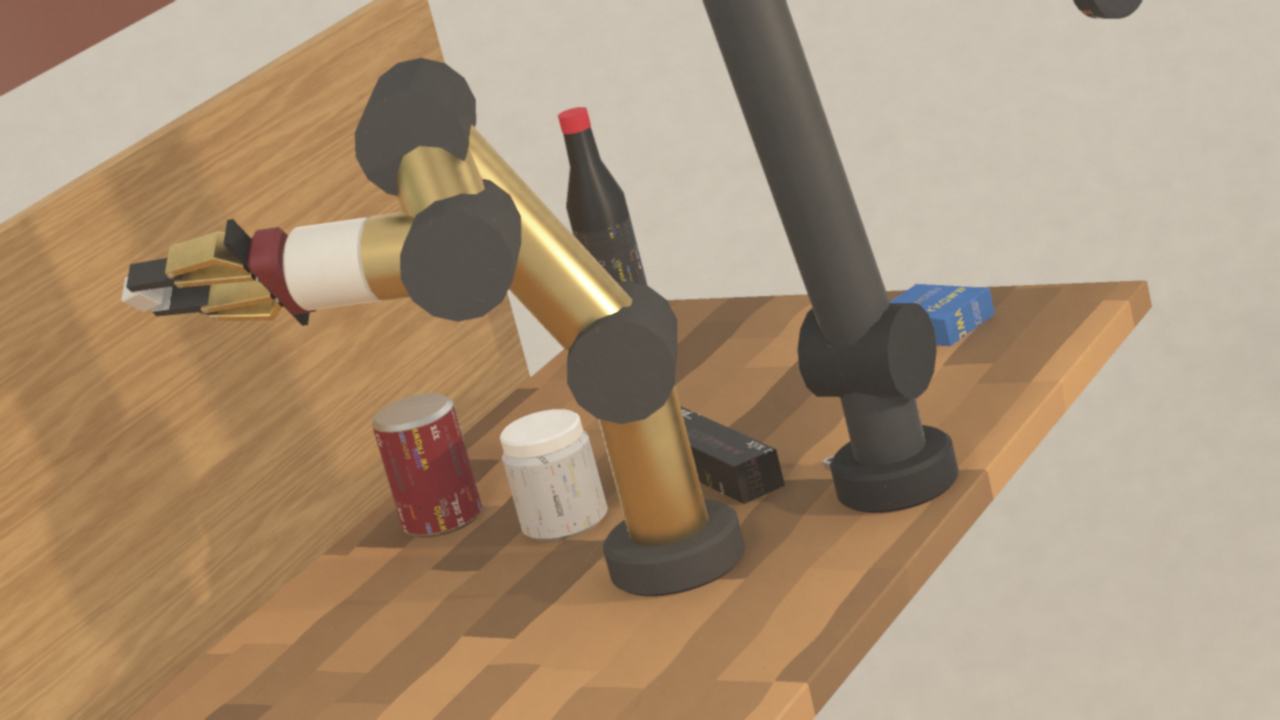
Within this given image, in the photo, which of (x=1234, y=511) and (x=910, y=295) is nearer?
(x=910, y=295)

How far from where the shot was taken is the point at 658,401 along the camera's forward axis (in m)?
2.340

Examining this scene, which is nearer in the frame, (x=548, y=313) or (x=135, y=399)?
(x=548, y=313)

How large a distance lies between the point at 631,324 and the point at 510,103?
456.9cm

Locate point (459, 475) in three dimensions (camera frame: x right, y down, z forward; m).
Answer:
(-0.158, 0.101, 2.612)

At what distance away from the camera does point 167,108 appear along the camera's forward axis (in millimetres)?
7608

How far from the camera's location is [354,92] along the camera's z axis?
2944mm

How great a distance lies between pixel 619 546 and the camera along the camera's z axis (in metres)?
2.419

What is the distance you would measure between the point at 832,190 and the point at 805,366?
0.546ft

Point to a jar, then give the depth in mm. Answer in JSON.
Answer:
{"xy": [552, 475], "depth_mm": 2521}

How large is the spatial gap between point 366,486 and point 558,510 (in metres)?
0.459

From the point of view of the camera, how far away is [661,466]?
7.798 ft

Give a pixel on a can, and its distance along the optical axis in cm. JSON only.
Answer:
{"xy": [427, 465], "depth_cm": 259.4}

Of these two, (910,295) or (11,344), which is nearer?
(11,344)

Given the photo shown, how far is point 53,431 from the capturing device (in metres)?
2.562

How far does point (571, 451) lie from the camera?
252.4 cm

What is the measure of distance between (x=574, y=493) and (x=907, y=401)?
0.989 feet

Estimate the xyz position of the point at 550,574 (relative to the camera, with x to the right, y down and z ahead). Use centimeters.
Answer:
(-7.5, 17.9, 248.8)

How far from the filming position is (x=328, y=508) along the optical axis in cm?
289.1
